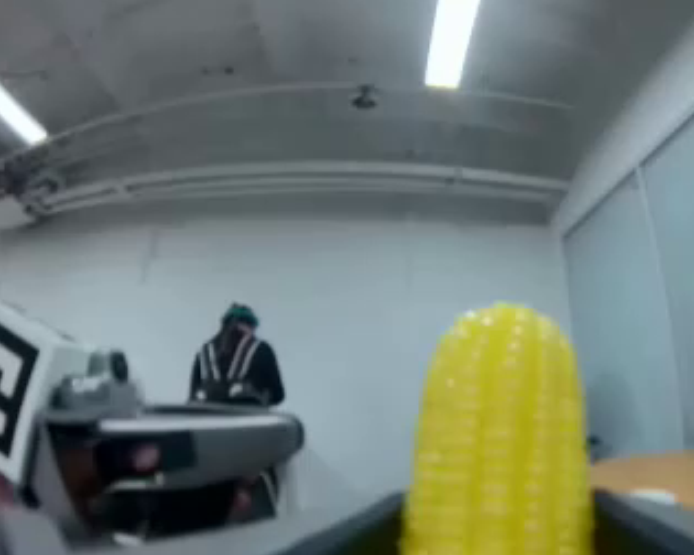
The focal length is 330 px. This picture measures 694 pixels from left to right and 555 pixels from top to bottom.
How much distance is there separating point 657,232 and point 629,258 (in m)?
0.289

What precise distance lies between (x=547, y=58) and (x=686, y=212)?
1760 millimetres

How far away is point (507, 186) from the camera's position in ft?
7.962

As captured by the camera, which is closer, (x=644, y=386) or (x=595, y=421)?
(x=644, y=386)

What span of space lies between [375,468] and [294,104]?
2903 mm

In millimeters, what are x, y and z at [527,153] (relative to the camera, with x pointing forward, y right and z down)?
(2749, 1565, -1237)

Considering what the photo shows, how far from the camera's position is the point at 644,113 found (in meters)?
1.328

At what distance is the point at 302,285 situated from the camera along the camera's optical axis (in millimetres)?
2849

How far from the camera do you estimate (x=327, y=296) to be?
2.780 meters

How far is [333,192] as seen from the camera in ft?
10.159

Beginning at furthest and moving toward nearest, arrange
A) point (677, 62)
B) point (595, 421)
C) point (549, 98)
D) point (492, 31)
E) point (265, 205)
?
point (265, 205)
point (549, 98)
point (492, 31)
point (595, 421)
point (677, 62)

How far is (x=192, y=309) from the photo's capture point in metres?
2.954

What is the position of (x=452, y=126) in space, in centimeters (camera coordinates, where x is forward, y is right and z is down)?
(290.2, 86.4, -141.2)

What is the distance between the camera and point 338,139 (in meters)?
3.042

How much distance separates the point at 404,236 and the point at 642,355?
2050mm

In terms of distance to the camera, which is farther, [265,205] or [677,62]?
[265,205]

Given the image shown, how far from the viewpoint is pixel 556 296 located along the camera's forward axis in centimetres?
238.5

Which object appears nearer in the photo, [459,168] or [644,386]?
[644,386]

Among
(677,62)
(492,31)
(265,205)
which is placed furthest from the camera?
(265,205)

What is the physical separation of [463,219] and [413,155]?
2.320ft

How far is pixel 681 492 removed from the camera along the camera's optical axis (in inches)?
17.35

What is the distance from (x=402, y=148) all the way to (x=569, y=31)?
1.607 metres

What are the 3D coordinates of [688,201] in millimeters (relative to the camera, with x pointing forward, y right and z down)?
(1013, 1524, -458)
